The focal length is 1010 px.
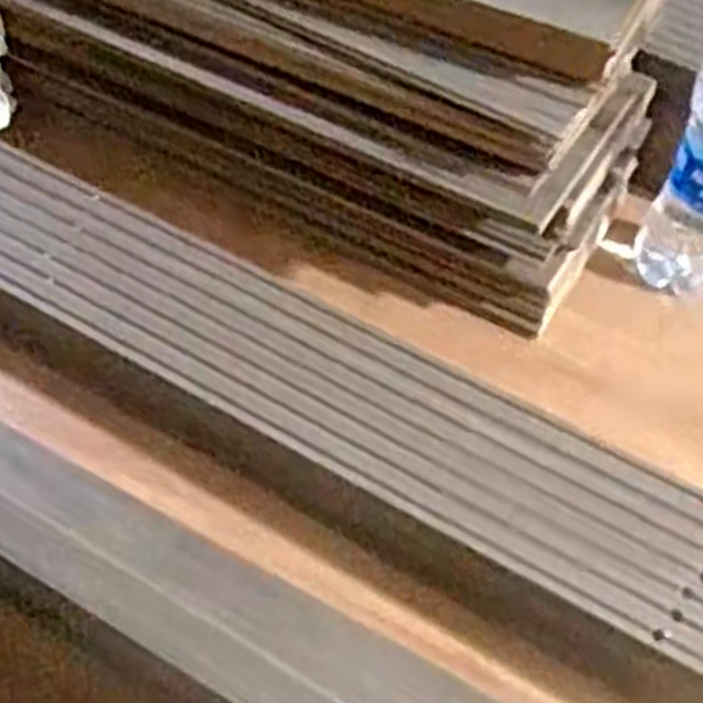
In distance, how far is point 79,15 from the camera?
708 millimetres

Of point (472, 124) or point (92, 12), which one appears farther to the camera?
point (92, 12)

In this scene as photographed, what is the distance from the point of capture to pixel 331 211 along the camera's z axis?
71.8cm

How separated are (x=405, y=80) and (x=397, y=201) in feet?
0.28

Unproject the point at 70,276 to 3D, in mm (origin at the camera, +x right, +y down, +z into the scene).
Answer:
(-178, -48, 639)

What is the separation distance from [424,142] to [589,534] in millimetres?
267

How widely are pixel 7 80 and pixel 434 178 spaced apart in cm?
36.1

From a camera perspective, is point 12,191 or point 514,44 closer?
point 514,44

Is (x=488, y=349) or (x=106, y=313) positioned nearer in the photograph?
(x=106, y=313)

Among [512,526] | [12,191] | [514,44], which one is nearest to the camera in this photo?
[512,526]

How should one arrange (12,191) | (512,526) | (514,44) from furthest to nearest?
(12,191) > (514,44) > (512,526)

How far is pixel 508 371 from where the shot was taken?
2.286 ft

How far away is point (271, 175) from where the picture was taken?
0.72m

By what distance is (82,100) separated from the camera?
756 millimetres

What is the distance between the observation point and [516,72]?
24.36 inches

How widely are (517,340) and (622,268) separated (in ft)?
0.40

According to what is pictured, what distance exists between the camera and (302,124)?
26.53 inches

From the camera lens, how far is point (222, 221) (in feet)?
2.53

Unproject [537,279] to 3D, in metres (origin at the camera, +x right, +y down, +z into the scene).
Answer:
(0.124, -0.048, 0.677)

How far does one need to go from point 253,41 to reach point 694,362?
37.8 centimetres

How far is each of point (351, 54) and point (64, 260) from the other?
22.3cm

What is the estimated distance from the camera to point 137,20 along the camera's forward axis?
68.4 centimetres

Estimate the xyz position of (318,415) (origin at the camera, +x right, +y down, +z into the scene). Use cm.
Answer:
(-1.9, 3.7, 58.4)
